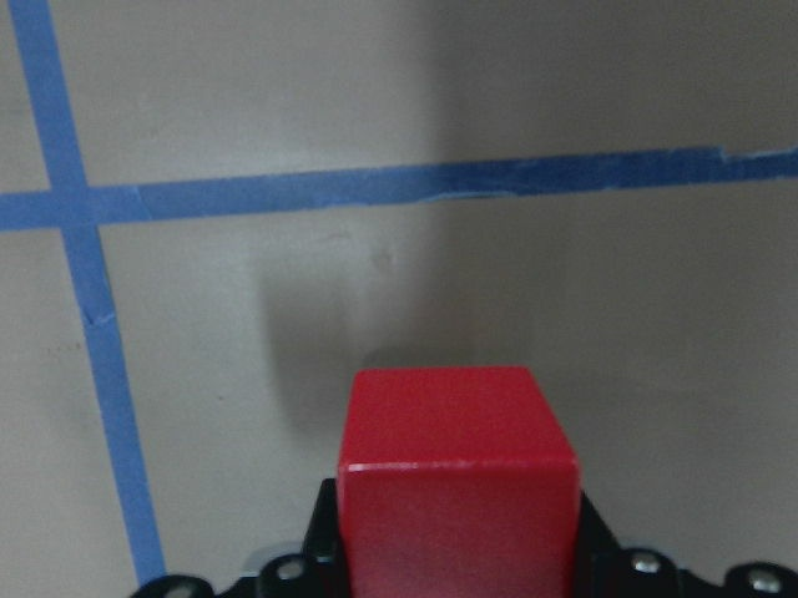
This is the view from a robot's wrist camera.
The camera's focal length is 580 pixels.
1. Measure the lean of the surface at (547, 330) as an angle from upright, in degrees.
Approximately 90°.
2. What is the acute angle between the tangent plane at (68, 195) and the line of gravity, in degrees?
Approximately 89°.
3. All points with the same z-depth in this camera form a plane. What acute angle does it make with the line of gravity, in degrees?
Approximately 72°.
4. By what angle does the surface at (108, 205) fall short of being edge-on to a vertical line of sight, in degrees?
Approximately 89°.
